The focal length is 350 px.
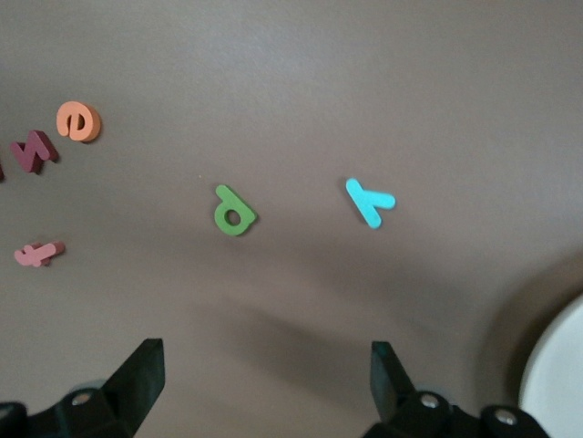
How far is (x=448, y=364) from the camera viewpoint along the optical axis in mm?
248

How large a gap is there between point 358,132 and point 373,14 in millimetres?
71

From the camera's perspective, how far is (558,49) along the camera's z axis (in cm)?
20.7

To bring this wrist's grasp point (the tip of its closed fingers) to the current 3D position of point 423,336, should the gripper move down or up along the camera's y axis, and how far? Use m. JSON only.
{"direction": "down", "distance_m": 0.022}

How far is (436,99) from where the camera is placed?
21.8cm

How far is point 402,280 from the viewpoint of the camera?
0.241m

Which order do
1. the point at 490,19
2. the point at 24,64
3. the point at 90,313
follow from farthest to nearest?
the point at 90,313
the point at 24,64
the point at 490,19

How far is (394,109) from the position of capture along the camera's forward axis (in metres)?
0.221

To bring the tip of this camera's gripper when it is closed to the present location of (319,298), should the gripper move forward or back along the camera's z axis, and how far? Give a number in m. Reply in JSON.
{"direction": "forward", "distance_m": 0.085}

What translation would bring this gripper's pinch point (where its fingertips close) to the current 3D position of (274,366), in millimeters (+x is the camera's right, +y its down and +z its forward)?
(-3, 49, 98)

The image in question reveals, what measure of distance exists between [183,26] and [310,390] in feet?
0.877

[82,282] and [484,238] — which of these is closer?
[484,238]

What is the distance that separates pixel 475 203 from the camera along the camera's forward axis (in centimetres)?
22.7

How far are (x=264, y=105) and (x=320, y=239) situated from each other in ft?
0.314

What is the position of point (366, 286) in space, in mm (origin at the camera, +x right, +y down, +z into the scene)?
(50, 46, 244)

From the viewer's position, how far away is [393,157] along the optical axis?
22.7 cm

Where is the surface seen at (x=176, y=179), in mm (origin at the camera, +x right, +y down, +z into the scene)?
(-81, -28, 243)

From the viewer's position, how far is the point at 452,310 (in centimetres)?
24.1

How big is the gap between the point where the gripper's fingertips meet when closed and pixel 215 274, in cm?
10.2

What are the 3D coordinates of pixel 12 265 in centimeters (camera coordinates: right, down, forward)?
(-21.5, 3.5, 26.7)

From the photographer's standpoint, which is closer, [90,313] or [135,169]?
[135,169]

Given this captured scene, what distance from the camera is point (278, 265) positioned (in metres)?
0.247

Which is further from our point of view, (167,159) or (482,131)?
(167,159)

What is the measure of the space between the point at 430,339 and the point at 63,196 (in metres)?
0.282

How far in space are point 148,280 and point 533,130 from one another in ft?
0.909

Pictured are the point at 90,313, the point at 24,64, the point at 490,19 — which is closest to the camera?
the point at 490,19

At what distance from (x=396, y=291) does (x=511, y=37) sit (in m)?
0.172
